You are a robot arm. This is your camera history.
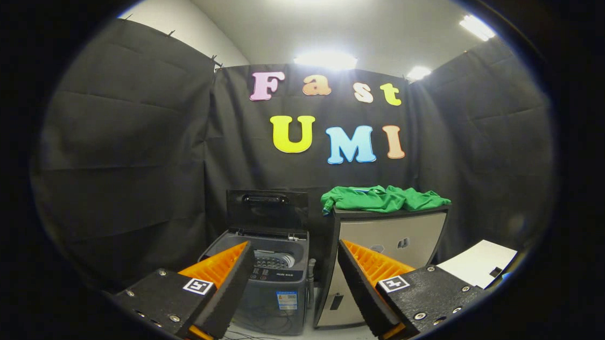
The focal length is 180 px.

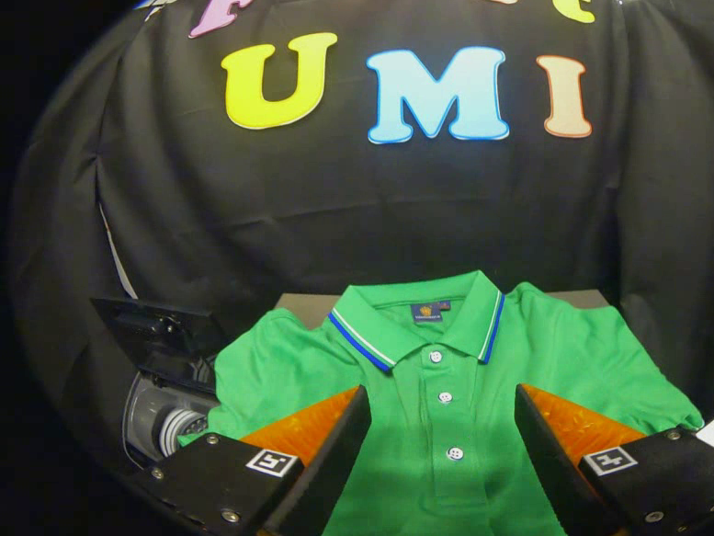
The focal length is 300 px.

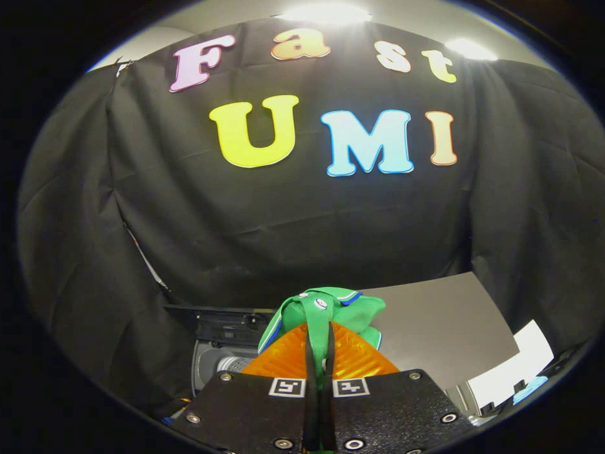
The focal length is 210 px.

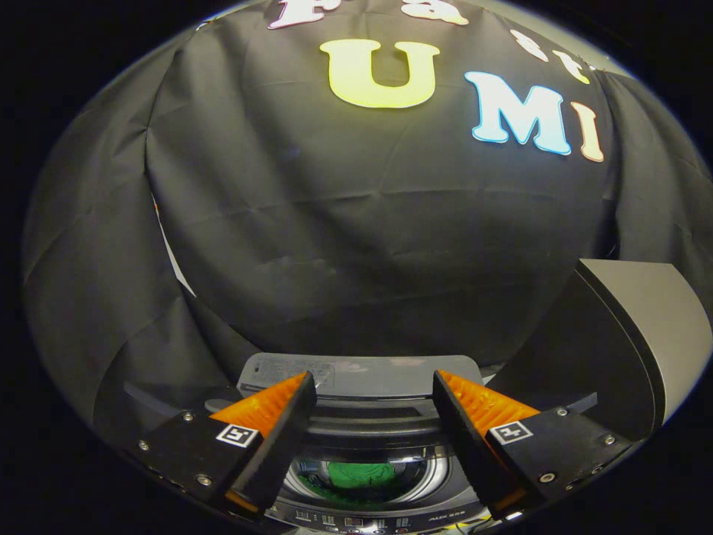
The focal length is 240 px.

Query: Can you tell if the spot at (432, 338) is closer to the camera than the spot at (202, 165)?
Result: No
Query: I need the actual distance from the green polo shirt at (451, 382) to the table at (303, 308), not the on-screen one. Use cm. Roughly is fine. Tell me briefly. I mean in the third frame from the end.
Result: About 18 cm, straight-line.
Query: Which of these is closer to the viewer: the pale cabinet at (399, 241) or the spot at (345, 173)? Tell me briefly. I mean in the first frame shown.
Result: The pale cabinet at (399, 241), it seems.
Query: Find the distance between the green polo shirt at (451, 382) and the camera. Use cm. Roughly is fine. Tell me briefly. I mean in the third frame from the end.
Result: Depth: 20 cm.
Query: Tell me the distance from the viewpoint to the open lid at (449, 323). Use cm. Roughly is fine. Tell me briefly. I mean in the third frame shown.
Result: Maybe 31 cm.
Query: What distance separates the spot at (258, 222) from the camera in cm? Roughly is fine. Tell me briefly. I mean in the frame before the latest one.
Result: 85 cm from the camera.
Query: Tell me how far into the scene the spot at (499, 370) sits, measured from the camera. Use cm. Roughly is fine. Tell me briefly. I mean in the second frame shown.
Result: 20 cm or so.
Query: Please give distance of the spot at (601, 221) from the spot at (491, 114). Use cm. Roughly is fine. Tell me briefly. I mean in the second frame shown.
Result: Close to 52 cm.
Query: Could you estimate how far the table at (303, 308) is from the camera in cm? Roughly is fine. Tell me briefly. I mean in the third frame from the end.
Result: It's about 32 cm away.
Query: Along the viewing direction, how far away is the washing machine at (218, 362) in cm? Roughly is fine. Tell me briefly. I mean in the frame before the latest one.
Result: Around 50 cm.
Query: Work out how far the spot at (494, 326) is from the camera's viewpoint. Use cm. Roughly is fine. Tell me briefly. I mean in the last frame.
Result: Approximately 78 cm.
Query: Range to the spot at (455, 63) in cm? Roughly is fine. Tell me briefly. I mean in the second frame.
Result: It's about 56 cm away.
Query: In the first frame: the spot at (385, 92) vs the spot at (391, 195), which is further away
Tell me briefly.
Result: The spot at (385, 92) is farther.
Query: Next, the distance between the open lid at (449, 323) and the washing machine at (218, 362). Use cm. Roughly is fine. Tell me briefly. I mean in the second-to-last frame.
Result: My estimate is 67 cm.
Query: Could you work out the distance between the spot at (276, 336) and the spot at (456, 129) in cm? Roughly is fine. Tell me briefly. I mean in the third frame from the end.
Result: It's about 68 cm.
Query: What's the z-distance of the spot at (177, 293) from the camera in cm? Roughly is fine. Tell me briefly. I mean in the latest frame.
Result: 53 cm, roughly.
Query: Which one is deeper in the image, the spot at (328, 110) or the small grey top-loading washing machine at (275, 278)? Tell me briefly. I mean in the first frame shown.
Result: The spot at (328, 110), it's more distant.
